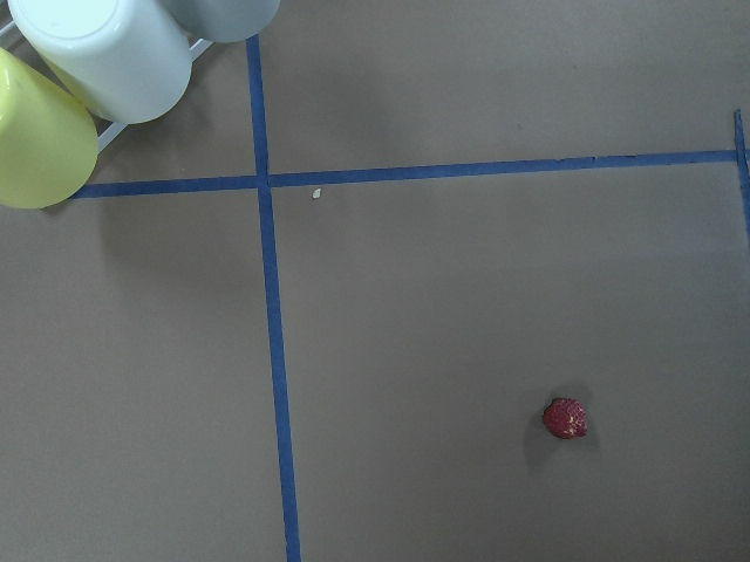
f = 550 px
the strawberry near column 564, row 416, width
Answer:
About 0.030 metres
